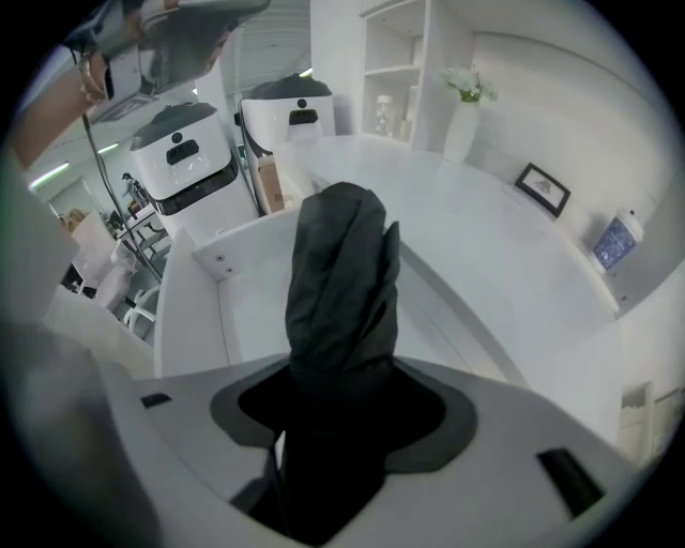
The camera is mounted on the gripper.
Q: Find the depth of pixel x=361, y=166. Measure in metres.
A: 0.257 m.
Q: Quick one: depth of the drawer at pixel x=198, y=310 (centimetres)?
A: 18.0 cm.
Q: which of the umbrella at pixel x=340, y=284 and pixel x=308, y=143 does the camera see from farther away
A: Pixel x=308, y=143.
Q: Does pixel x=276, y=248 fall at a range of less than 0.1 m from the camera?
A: No.
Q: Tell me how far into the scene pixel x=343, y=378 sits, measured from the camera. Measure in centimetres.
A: 8.2 cm.
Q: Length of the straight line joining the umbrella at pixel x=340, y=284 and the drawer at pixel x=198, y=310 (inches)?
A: 9.0 in.
